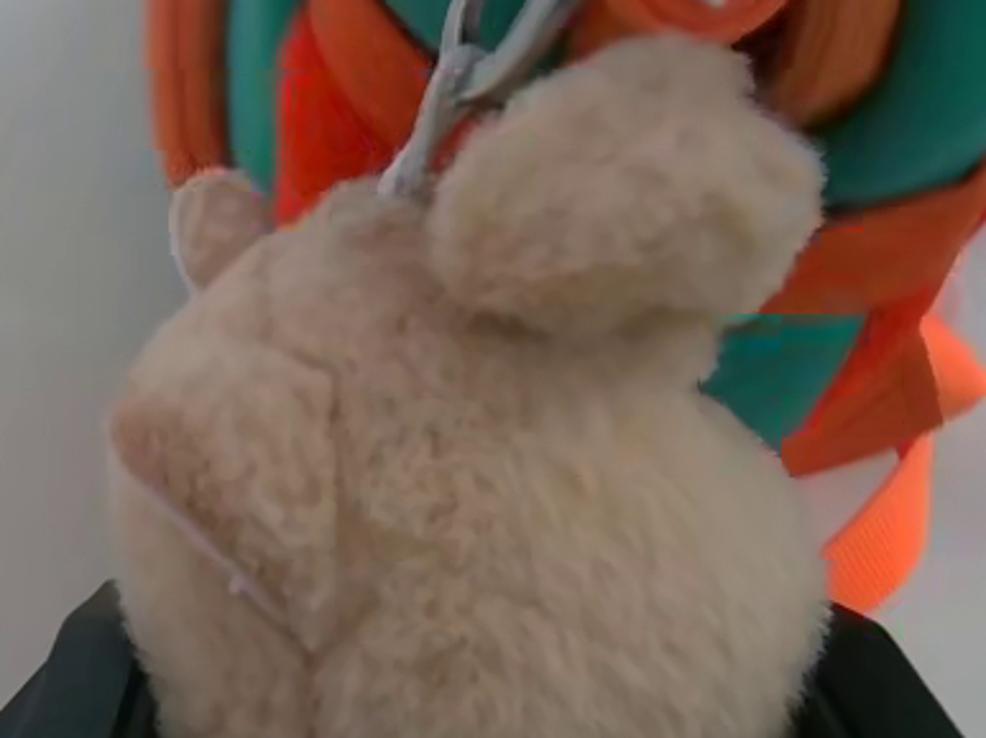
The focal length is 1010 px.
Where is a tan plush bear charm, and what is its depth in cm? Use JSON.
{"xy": [450, 596], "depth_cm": 6.4}
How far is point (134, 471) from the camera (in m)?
0.070
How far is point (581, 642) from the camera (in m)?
0.065
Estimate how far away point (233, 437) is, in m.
0.067
